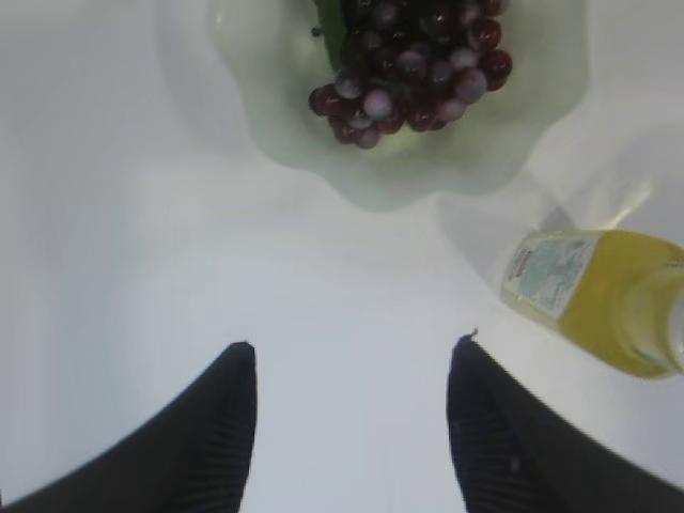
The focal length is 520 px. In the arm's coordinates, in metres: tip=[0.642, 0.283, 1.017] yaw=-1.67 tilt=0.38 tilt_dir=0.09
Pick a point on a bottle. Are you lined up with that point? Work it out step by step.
Bottle: at (606, 289)
Going straight down, the gripper lands at: (372, 285)
Offset right in the picture ≈ 0.099 m
Offset up in the picture ≈ 0.013 m
Picture right, in the arm's axes = (cos(yaw), sin(yaw)) = (cos(-1.67), sin(-1.67)) = (-0.099, -0.995)
Picture up, in the arm's axes = (-sin(yaw), cos(yaw)) = (0.995, -0.099)
Move = offset right × picture right + offset up × picture up = 0.099 × (-0.099, -0.995) + 0.013 × (0.995, -0.099) = (0.003, -0.100) m
Goal = tip + move = (0.642, 0.283) + (0.003, -0.100) = (0.645, 0.183) m
Length of the move = √(0.003² + (-0.100)²) = 0.100 m
Lined up (within 0.02 m)? 0.100 ≥ 0.02, so no
